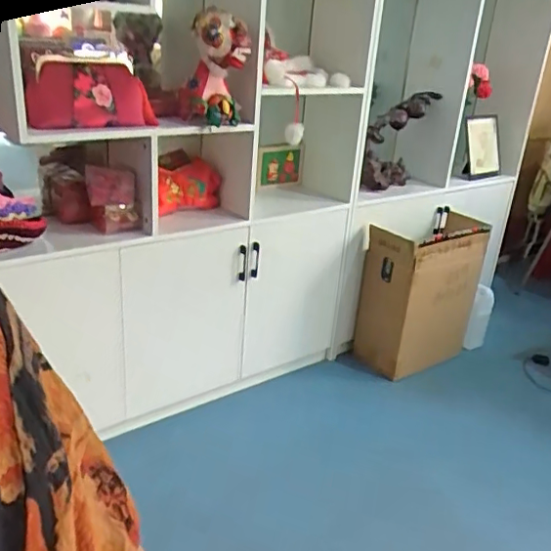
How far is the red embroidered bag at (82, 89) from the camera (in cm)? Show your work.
Edge pixels: (24, 94), (147, 94)
Actual size ≈ 28.3 cm
Apparent size = 147 − 24 = 123 px
Focal length ≈ 580 px
Distance = focal length × actual size / apparent size = 580 × 28.3 / 123 = 133.4 cm
